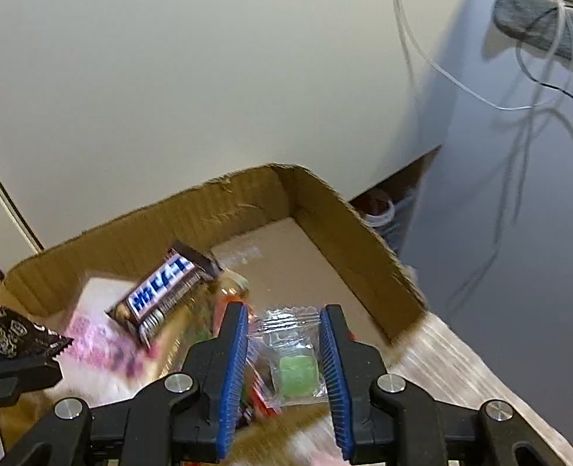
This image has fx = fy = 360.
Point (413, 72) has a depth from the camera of 18 in.
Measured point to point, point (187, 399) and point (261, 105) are 12 in apart.
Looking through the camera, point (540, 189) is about 19 in away.
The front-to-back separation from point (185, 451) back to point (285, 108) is 11 in.
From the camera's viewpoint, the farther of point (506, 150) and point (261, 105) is point (506, 150).
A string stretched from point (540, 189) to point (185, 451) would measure 24 in.
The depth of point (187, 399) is 3 in.
